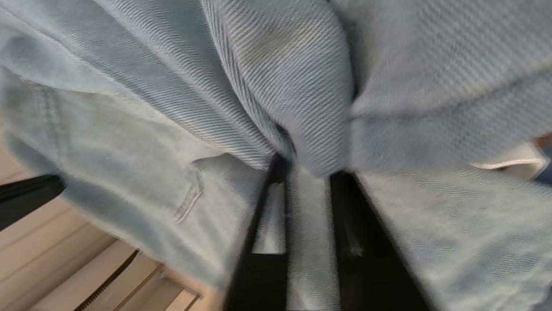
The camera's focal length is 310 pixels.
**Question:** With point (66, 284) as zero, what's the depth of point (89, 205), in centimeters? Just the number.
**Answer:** -72.4

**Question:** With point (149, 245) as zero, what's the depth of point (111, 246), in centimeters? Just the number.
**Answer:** 84.8

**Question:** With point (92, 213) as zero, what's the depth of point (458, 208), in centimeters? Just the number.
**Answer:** -16.5

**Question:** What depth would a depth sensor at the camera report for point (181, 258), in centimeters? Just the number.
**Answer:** 31.9

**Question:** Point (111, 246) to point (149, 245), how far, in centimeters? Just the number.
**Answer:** 101.3

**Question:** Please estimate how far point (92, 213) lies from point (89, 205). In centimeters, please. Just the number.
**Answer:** 1.1

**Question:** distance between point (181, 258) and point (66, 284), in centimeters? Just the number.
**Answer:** 99.7

